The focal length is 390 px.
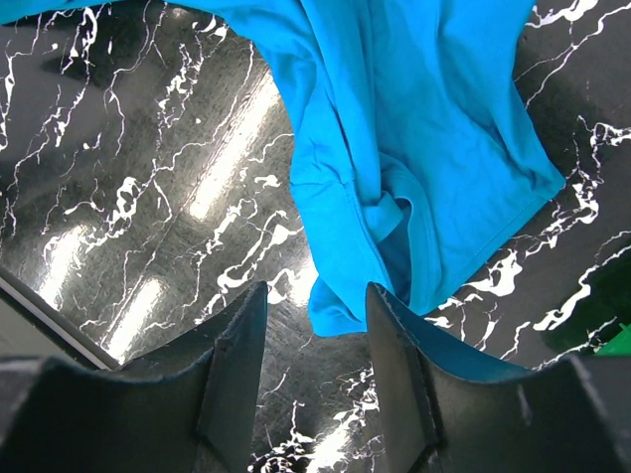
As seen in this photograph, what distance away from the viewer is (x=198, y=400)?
67 mm

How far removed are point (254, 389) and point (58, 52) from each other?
0.388 meters

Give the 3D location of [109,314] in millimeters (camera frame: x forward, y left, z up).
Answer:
(428, 227, -86)

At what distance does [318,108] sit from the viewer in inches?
10.67

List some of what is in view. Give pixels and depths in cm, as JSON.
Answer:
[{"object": "teal-blue t-shirt", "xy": [425, 146], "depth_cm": 29.4}]

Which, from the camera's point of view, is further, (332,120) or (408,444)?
(332,120)

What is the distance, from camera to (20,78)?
14.78 inches

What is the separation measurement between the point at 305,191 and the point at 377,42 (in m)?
0.118

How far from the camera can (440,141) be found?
0.290 meters

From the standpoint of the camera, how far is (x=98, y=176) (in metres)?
0.383

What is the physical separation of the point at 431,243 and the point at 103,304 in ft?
1.159

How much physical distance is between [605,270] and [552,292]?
40mm

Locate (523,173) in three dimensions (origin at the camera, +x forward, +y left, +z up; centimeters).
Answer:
(27.9, -15.1, 4.6)

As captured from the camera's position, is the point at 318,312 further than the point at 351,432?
No

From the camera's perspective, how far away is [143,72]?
1.118 ft

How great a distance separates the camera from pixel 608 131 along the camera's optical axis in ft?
0.866

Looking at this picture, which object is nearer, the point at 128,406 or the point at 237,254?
the point at 128,406

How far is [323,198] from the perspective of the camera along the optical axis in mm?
280
